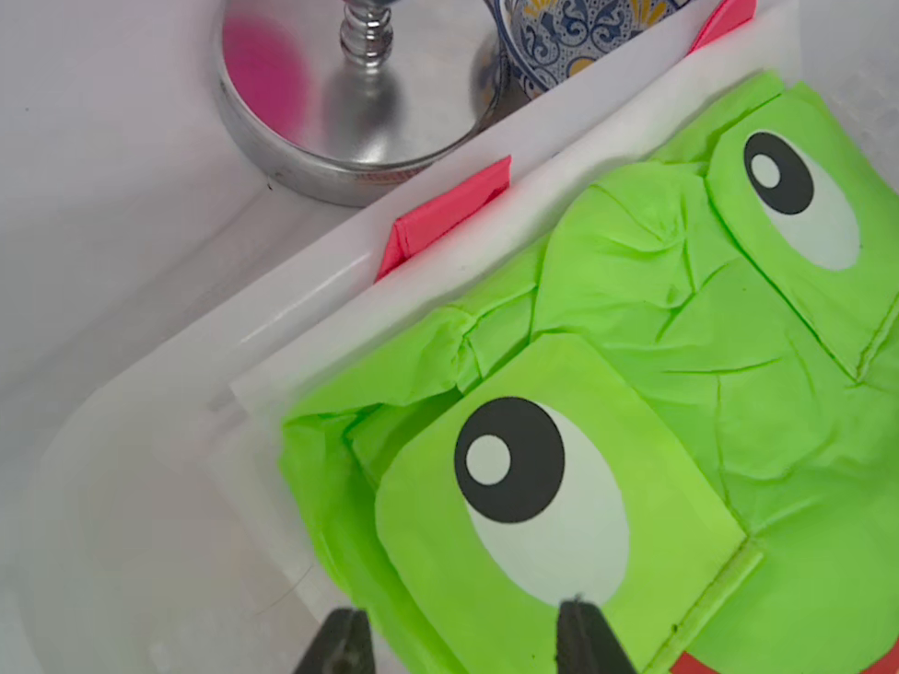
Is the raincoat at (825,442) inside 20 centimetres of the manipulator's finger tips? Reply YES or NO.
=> YES
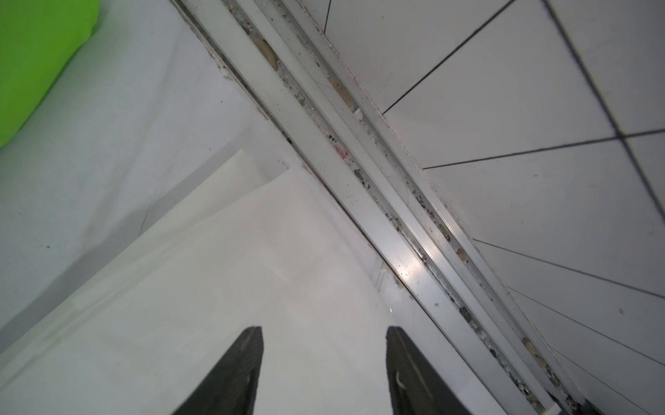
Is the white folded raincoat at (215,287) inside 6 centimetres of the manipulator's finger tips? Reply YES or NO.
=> NO
